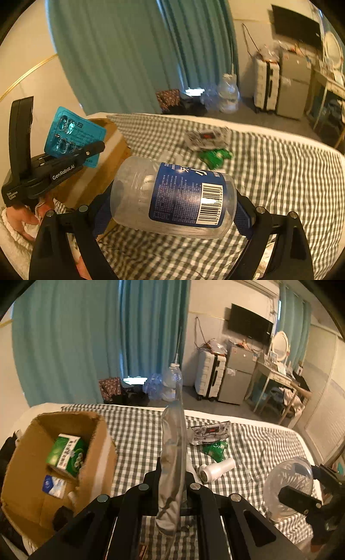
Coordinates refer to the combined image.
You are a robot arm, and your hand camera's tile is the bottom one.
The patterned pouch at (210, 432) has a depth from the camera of 0.34 m.
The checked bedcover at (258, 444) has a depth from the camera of 0.38 m.
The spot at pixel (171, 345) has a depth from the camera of 1.53 m.
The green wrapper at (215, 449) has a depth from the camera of 0.34 m.
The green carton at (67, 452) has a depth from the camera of 0.22 m.
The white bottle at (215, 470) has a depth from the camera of 0.28 m.
